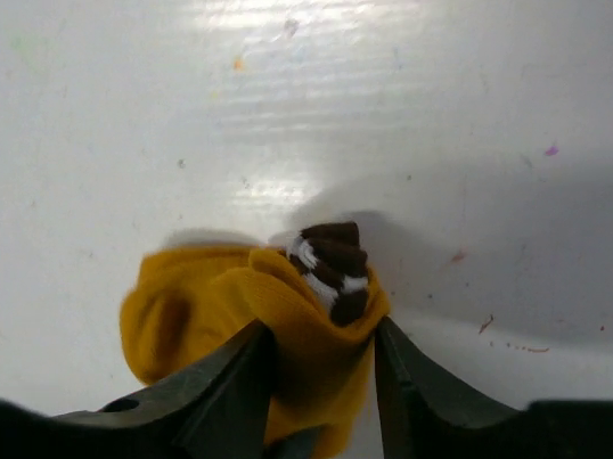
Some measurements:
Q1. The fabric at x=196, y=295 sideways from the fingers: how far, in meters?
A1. 0.051 m left

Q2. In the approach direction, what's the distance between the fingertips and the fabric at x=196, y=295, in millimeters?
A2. 22 mm

